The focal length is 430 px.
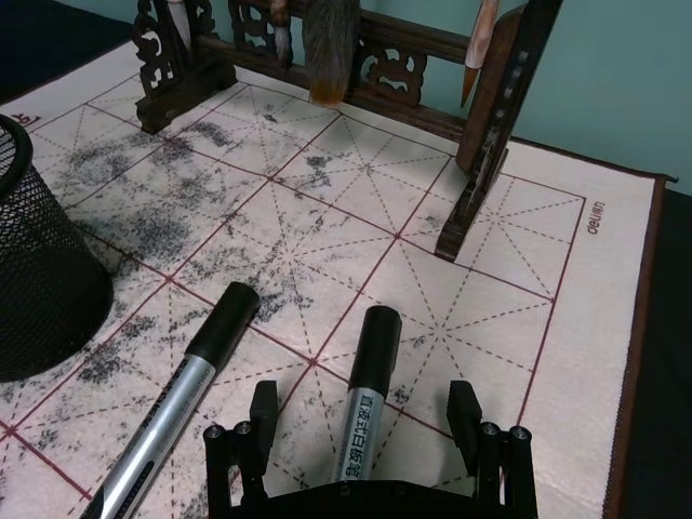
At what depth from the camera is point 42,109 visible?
354mm

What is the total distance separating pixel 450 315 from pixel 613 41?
0.217 m

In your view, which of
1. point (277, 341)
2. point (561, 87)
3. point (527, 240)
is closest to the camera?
point (277, 341)

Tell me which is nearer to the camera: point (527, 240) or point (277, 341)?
point (277, 341)

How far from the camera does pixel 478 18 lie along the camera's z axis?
0.648 ft

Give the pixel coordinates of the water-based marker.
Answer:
(368, 373)

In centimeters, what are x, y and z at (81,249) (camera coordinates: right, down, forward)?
(-13.2, -0.5, 21.4)

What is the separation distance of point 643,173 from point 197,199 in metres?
0.322

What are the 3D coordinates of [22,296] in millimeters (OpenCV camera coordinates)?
(-138, 16, 181)

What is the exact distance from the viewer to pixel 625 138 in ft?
1.033

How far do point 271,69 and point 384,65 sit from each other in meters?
0.084

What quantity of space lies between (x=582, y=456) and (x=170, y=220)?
26.1cm

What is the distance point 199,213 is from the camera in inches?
11.00

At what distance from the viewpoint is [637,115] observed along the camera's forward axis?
0.301 m

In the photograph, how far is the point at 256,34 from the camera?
0.285 m

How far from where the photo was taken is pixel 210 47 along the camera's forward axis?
0.307 m

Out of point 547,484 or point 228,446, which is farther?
point 547,484

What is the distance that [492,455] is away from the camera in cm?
12.8
